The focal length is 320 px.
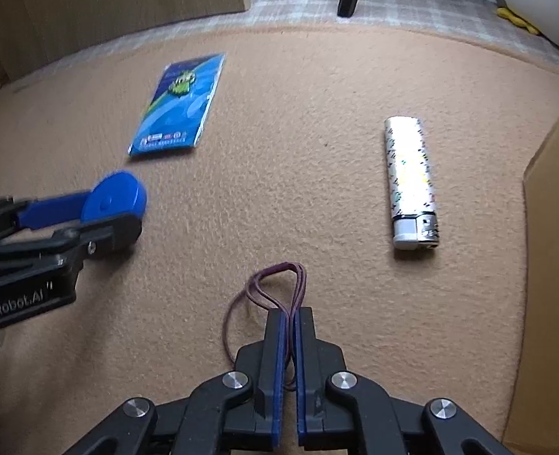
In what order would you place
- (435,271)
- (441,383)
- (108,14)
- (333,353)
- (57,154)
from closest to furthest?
1. (333,353)
2. (441,383)
3. (435,271)
4. (57,154)
5. (108,14)

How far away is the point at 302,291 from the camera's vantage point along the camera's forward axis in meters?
0.147

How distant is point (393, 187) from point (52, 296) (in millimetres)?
168

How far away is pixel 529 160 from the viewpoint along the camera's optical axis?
6.14 inches

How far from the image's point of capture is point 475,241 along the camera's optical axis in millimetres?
143

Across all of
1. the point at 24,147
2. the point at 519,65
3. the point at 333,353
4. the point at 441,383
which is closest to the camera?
the point at 333,353

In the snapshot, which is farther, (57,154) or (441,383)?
(57,154)

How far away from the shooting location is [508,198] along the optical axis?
0.149m

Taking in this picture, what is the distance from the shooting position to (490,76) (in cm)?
19.4

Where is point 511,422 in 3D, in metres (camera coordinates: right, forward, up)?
(0.103, 0.094, -0.087)

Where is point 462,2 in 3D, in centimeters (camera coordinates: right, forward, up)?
(21.4, 26.1, 27.0)

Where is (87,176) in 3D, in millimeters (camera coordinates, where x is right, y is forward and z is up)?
(-154, 221, 41)

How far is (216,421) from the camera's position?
0.062 metres

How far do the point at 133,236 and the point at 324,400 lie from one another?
0.140 m

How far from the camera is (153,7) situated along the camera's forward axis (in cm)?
30.9

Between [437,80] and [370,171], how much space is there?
4.14 inches

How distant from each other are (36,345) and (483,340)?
0.271 metres

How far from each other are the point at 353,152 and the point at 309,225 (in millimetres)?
53

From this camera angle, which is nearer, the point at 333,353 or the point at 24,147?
the point at 333,353

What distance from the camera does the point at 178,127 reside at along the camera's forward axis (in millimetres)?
212

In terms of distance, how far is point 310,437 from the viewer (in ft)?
0.211

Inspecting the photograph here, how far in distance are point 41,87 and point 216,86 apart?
0.354m

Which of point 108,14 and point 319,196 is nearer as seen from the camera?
point 319,196
